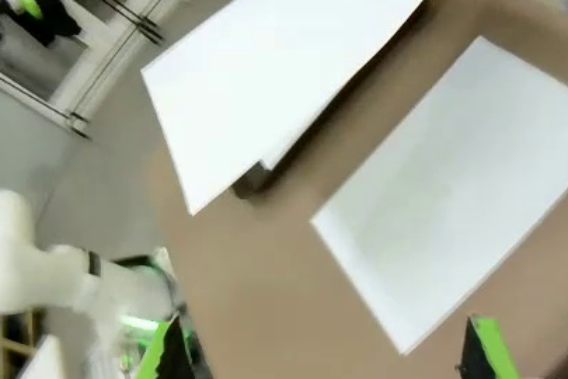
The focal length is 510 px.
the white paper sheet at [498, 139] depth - 0.482 m
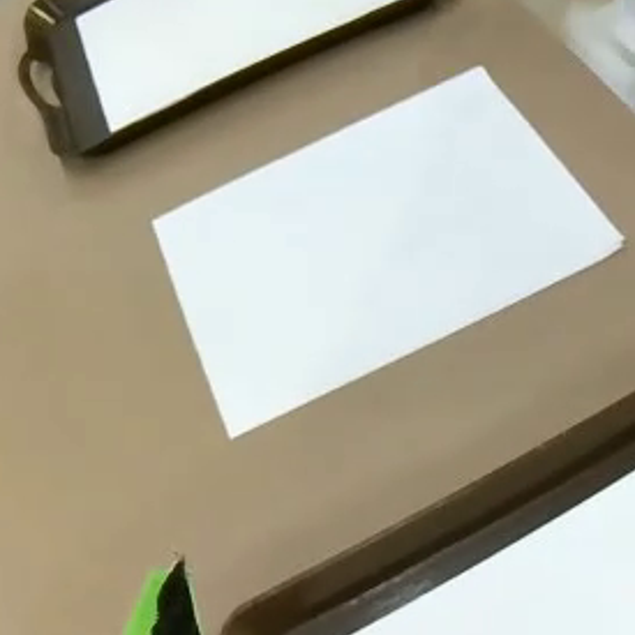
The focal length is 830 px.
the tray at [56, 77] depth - 0.744 m
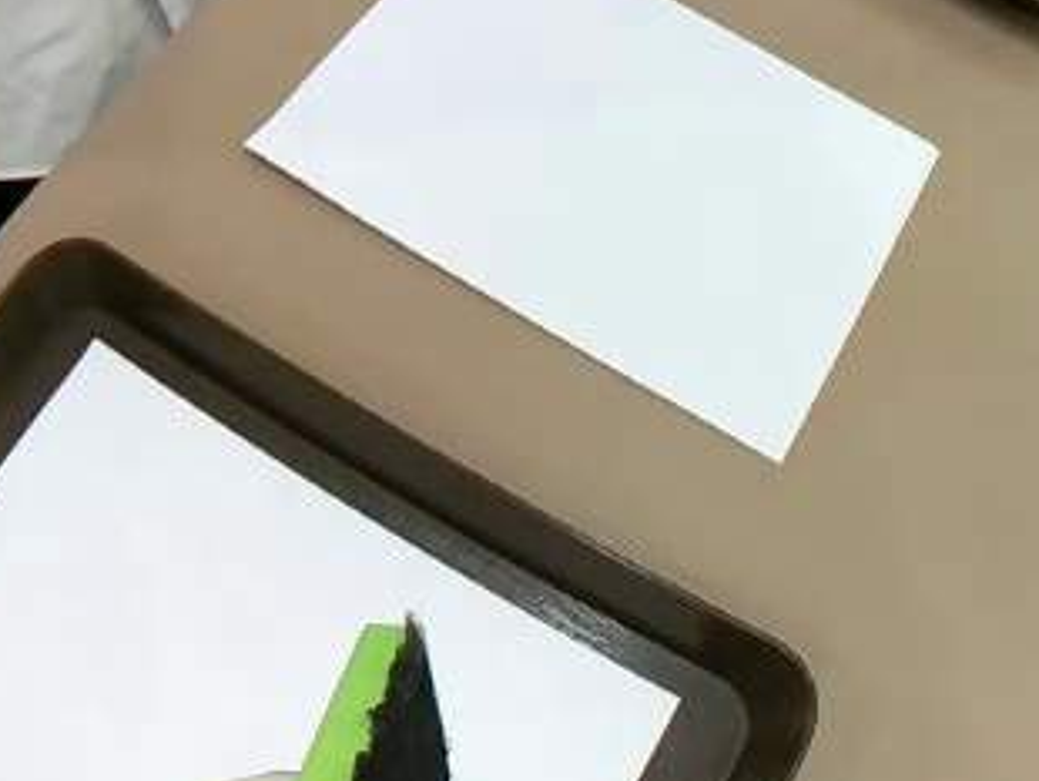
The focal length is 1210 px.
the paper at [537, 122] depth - 0.605 m
